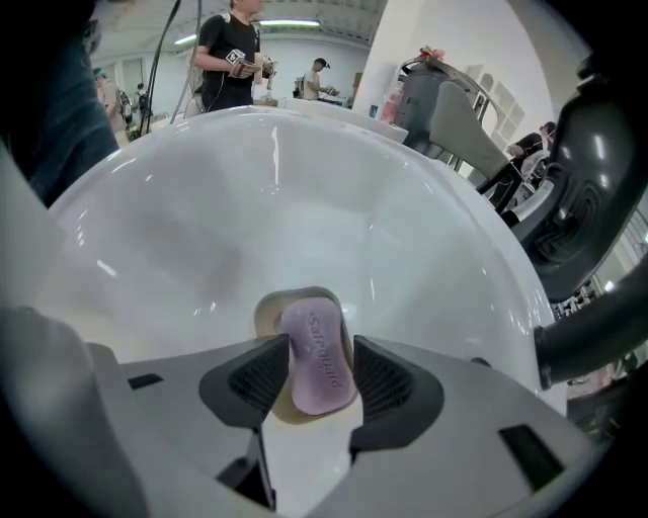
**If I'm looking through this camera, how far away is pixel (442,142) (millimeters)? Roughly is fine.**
Roughly 415 mm.

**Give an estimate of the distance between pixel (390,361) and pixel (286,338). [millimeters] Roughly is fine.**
It's about 68 mm.

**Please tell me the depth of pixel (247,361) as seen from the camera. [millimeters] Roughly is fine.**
Close to 67 mm.

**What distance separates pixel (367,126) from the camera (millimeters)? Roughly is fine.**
Around 439 mm.

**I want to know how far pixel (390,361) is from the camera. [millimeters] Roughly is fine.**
Looks like 67 mm.

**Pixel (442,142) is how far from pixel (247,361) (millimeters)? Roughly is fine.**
Just about 818 mm.

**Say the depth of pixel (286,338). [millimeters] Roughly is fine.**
Its depth is about 99 mm.

